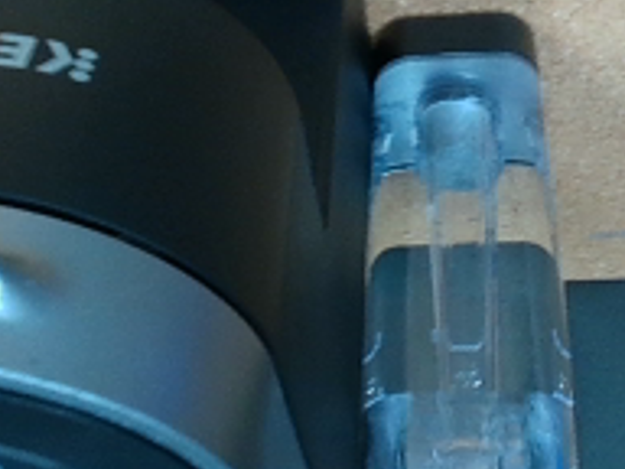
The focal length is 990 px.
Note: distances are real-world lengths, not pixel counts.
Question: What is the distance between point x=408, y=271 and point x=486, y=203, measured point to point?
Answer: The distance separating point x=408, y=271 and point x=486, y=203 is roughly 5.6 centimetres.

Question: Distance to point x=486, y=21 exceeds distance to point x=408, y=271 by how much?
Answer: Behind point x=408, y=271, at a greater camera distance, sits point x=486, y=21, by 6.5 centimetres.

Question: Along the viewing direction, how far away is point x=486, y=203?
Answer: The depth of point x=486, y=203 is 43.1 centimetres.

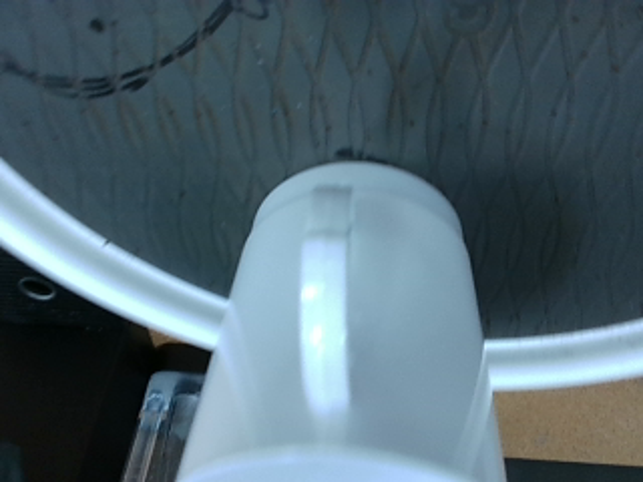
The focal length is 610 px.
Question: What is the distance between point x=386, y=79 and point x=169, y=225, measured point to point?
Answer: The distance separating point x=386, y=79 and point x=169, y=225 is roughly 8.3 centimetres.

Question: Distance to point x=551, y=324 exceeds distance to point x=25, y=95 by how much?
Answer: Behind point x=25, y=95, at a greater camera distance, sits point x=551, y=324, by 5.1 centimetres.

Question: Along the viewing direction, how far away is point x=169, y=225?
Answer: The depth of point x=169, y=225 is 18.9 centimetres.

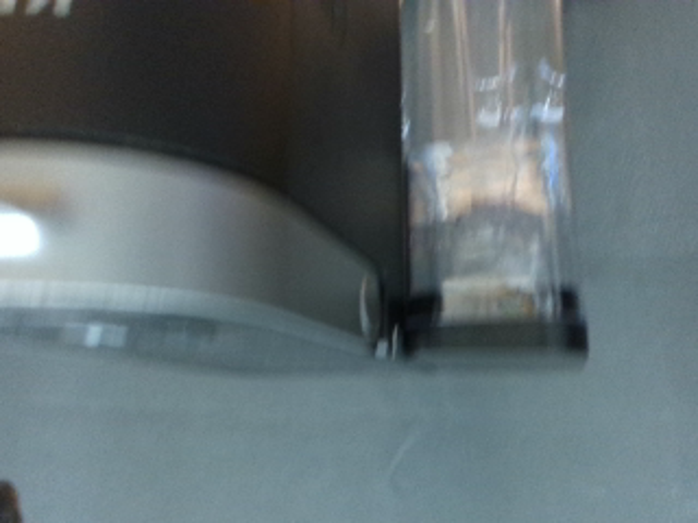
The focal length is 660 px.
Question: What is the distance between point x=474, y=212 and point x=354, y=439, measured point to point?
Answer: The distance separating point x=474, y=212 and point x=354, y=439 is roughly 25.1 centimetres.

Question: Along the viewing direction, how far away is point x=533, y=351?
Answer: The depth of point x=533, y=351 is 27.0 centimetres.

